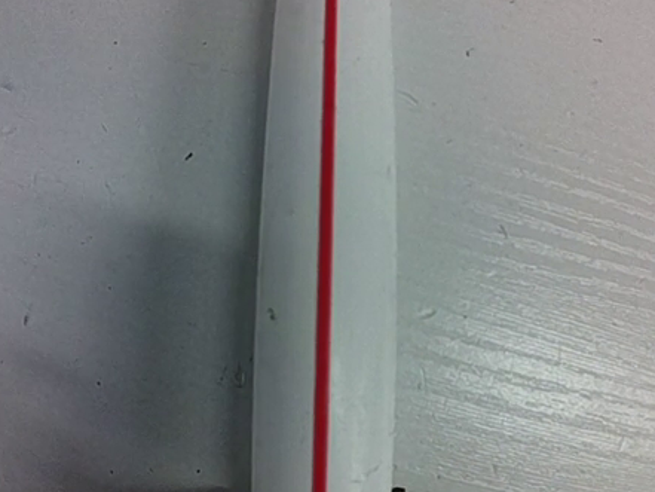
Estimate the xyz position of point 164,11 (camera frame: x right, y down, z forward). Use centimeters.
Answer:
(-4.3, -6.3, 12.1)

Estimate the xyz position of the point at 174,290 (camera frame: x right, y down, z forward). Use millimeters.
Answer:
(-33, 9, 105)

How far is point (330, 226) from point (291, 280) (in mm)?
13

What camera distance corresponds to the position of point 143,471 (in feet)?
0.319

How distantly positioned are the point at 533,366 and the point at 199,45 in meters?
0.109

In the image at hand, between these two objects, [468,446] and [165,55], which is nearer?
[468,446]

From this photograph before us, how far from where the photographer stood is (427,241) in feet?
0.347

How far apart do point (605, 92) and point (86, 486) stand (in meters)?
0.157

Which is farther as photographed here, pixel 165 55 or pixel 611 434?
pixel 165 55

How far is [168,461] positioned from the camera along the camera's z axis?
0.098 metres

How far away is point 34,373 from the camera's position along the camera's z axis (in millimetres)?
102

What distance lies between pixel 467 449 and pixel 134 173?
96 millimetres

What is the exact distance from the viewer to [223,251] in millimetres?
107

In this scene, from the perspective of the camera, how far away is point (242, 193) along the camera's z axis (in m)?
0.109

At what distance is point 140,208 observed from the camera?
109 millimetres

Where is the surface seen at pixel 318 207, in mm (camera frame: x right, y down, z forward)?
(-2, -8, 101)

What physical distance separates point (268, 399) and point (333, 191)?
0.141 feet

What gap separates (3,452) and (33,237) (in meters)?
0.054

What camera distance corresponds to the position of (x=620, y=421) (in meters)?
0.096

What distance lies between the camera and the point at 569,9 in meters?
0.118

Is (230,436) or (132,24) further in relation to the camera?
(132,24)
